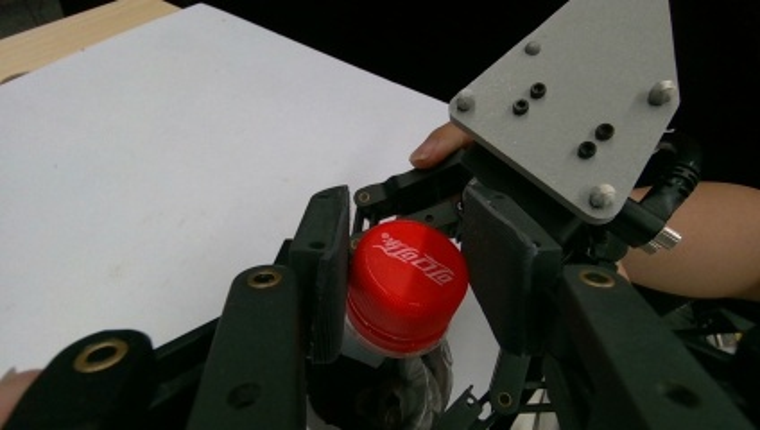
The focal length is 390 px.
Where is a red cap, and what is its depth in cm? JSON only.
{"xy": [407, 282], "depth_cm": 10.2}
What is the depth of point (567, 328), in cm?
6.9
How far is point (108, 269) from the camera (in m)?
0.273
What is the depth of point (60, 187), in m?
0.305
